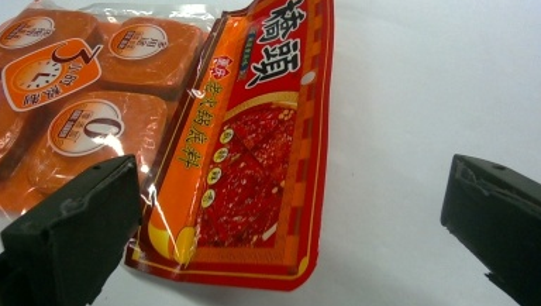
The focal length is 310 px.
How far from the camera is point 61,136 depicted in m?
0.151

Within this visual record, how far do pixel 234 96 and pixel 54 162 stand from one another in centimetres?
9.5

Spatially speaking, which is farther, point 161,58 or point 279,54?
point 161,58

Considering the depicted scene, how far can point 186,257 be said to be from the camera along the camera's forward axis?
5.06 inches

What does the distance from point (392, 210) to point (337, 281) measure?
45 millimetres

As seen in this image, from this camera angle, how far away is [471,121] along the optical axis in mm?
181

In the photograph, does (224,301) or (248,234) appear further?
(224,301)

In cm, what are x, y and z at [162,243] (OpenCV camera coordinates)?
(-4.7, 3.9, 13.2)

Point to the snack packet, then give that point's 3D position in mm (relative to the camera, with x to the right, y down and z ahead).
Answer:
[248, 160], at (-10, 3, 133)

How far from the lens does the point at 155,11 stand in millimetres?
242

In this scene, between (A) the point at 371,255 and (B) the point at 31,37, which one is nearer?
(A) the point at 371,255

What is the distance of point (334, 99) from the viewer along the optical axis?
0.193 m

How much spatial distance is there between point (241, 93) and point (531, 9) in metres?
0.242

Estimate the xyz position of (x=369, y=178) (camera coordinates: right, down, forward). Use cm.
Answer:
(5.3, 1.3, 16.4)

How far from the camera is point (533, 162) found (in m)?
0.167

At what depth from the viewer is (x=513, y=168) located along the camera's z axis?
165 millimetres

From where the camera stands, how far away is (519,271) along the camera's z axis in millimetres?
67

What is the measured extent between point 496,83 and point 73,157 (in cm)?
25.0
